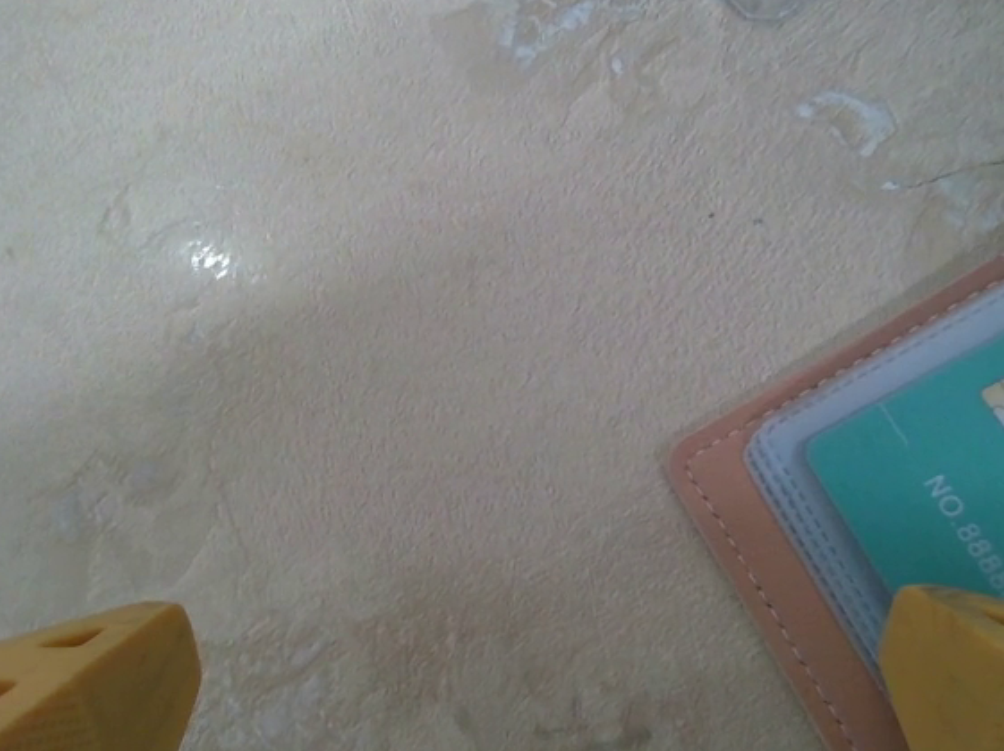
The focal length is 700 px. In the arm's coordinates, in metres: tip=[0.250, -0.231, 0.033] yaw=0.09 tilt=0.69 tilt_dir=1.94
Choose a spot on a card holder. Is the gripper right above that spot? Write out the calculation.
Card holder: at (815, 598)
Spot straight below the gripper: (559, 607)
Error right in the picture ≈ 0.038 m
Error up in the picture ≈ 0.004 m
Picture right, in the arm's axes = (cos(yaw), sin(yaw)) = (cos(0.09), sin(0.09)) = (0.996, 0.090)
Picture up, in the arm's axes = (-sin(yaw), cos(yaw)) = (-0.090, 0.996)
Move = error right · picture right + error up · picture up = 0.038 · (0.996, 0.090) + 0.004 · (-0.090, 0.996) = (0.037, 0.007) m
Goal = tip + move = (0.250, -0.231) + (0.037, 0.007) = (0.287, -0.224) m
Distance to move = √(0.037² + 0.007²) = 0.038 m
Lined up (within 0.02 m)? 0.038 ≥ 0.02, so no
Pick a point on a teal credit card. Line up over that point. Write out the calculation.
Teal credit card: at (967, 481)
Spot straight below the gripper: (559, 607)
Error right in the picture ≈ 0.058 m
Error up in the picture ≈ 0.020 m
Picture right, in the arm's axes = (cos(yaw), sin(yaw)) = (cos(0.09), sin(0.09)) = (0.996, 0.090)
Picture up, in the arm's axes = (-sin(yaw), cos(yaw)) = (-0.090, 0.996)
Move = error right · picture right + error up · picture up = 0.058 · (0.996, 0.090) + 0.020 · (-0.090, 0.996) = (0.056, 0.025) m
Goal = tip + move = (0.250, -0.231) + (0.056, 0.025) = (0.306, -0.206) m
Distance to move = √(0.056² + 0.025²) = 0.061 m
Lined up before the move (within 0.02 m)? 0.061 ≥ 0.02, so no
